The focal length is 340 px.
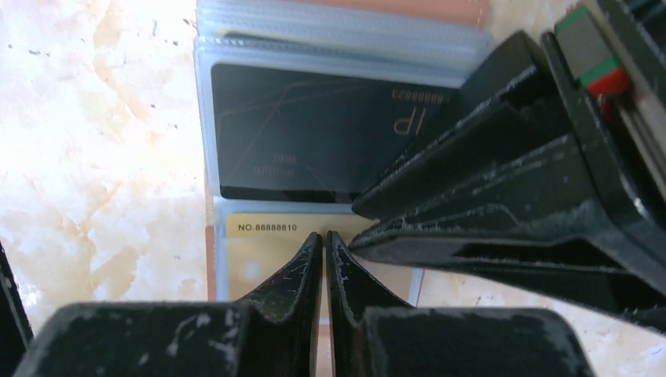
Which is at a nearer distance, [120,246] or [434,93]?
[434,93]

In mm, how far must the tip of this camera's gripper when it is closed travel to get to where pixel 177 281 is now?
72

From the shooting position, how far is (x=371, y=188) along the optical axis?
12.9 centimetres

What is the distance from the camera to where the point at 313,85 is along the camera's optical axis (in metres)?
0.105

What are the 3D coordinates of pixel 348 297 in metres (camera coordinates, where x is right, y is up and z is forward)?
(0.003, -0.024, 0.078)

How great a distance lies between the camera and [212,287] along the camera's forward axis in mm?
159

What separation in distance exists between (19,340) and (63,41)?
142 mm

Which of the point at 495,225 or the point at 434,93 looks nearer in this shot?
the point at 495,225

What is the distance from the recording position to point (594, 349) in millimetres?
210

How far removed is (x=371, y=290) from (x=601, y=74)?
0.069 meters

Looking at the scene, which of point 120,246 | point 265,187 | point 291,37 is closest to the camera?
point 291,37

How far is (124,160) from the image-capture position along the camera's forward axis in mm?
134

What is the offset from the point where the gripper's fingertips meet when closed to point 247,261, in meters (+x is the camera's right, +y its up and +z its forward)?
(-0.033, -0.010, -0.003)

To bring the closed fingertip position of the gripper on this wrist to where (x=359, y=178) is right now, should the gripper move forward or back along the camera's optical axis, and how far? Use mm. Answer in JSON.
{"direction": "back", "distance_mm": 21}

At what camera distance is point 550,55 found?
8.4 cm

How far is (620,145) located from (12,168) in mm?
191

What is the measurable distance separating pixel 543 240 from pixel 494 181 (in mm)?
19

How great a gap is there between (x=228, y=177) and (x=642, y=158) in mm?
113

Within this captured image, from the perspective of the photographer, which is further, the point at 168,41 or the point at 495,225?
the point at 168,41

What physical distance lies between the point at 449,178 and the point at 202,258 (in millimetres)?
112

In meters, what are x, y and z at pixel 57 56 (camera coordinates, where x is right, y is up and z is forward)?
(-0.097, 0.047, 0.118)

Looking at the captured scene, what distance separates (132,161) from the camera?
0.135 metres

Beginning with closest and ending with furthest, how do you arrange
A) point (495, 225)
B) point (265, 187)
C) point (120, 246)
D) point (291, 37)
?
point (495, 225)
point (291, 37)
point (265, 187)
point (120, 246)

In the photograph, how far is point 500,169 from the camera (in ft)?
0.265

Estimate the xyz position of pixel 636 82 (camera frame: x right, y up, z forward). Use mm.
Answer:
(61, 22, 67)

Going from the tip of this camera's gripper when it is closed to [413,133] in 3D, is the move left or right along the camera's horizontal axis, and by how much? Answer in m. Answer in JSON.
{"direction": "right", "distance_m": 0.032}

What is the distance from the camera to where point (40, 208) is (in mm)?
137
